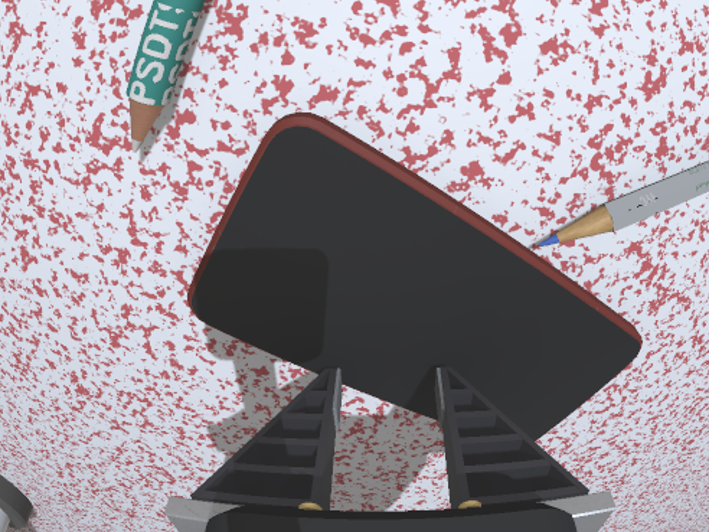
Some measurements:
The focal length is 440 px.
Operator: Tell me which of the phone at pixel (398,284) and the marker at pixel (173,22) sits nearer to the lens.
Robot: The marker
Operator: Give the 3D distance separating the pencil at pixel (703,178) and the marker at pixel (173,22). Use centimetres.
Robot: 15.1 cm
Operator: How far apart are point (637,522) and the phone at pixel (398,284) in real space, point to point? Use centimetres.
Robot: 33.5 cm
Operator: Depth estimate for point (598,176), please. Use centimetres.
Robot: 11.5 cm
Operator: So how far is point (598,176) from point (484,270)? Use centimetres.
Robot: 4.5 cm
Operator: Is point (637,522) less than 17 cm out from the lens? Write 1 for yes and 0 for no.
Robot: 0
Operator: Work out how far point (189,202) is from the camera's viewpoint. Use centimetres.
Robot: 12.1 cm
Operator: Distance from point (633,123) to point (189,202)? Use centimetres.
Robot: 13.0 cm
